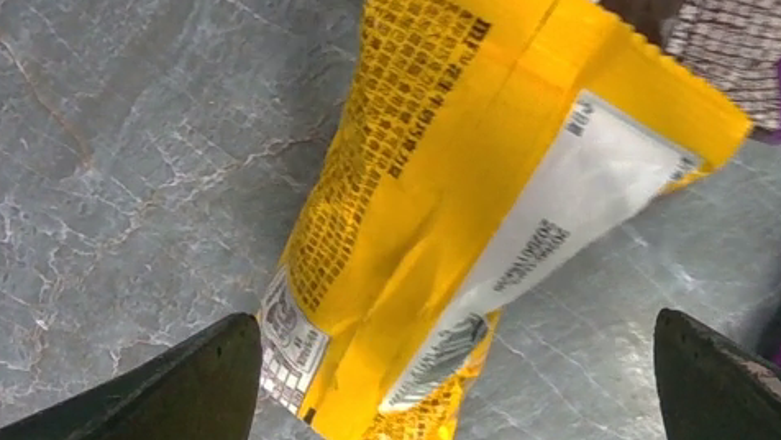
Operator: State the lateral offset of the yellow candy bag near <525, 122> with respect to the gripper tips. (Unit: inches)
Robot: 0.5 inches right
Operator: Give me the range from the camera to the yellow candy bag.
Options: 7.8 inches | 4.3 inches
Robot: 4.3 inches
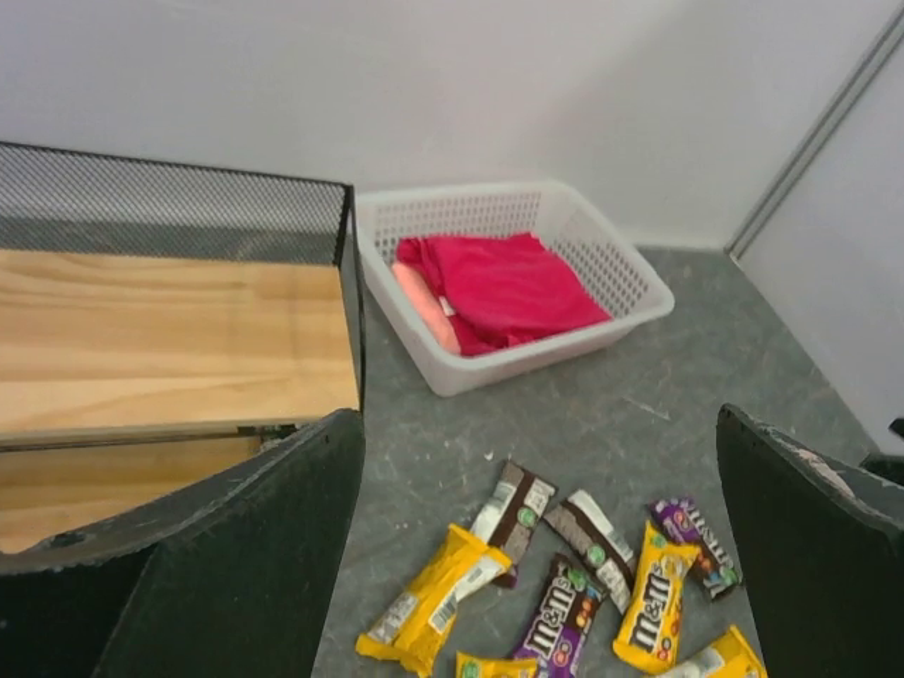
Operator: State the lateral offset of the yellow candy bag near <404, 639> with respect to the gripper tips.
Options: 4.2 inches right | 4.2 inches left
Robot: 4.2 inches left
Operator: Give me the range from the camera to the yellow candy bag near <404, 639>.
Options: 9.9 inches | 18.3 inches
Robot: 18.3 inches
